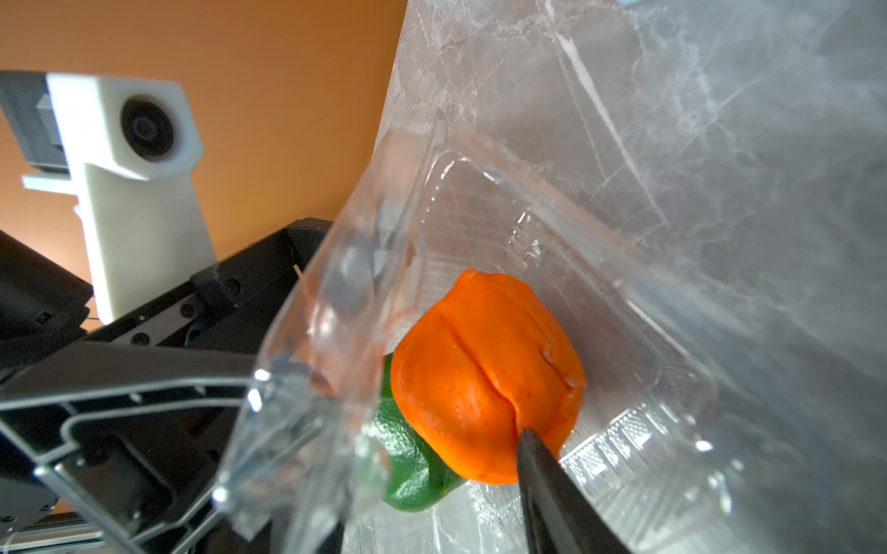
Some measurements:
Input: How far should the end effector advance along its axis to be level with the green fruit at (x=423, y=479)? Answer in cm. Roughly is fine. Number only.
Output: 2
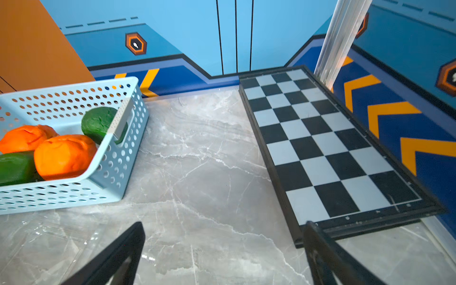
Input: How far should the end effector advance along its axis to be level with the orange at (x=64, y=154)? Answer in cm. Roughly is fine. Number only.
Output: 14
